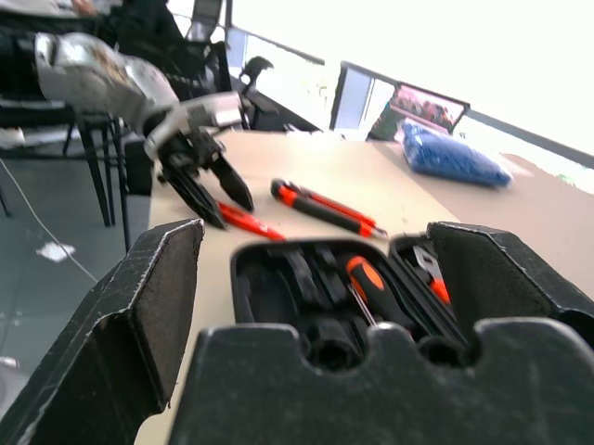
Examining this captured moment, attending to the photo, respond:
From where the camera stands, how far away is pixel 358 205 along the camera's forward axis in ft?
1.578

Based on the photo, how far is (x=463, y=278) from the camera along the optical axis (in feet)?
0.278

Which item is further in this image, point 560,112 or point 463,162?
point 560,112

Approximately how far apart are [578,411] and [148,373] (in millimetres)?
62

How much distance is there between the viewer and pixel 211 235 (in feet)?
1.166

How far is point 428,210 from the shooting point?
50.5cm

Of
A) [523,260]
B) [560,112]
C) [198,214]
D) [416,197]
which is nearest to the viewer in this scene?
[523,260]

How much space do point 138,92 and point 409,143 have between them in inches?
17.07

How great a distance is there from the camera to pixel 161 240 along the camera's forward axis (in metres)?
0.075

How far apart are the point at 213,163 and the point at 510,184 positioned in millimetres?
558

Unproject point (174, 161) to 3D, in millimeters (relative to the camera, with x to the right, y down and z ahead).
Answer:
(-120, -59, 371)

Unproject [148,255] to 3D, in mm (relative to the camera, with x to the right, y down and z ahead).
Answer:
(-28, 7, 69)

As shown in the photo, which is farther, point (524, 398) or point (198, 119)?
point (198, 119)

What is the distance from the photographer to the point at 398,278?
0.306 metres

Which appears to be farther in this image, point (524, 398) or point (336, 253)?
point (336, 253)

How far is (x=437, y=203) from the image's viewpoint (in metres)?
0.532

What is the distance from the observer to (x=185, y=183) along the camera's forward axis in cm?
37.2

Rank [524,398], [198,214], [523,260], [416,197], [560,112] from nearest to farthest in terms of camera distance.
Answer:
[524,398]
[523,260]
[198,214]
[416,197]
[560,112]

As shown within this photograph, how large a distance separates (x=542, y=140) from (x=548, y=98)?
9.3 centimetres

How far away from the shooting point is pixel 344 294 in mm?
298

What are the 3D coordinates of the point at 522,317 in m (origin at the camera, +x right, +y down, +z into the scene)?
(0.041, 0.017, 0.064)

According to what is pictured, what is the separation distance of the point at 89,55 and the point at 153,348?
37.7cm

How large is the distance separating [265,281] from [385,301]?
97mm
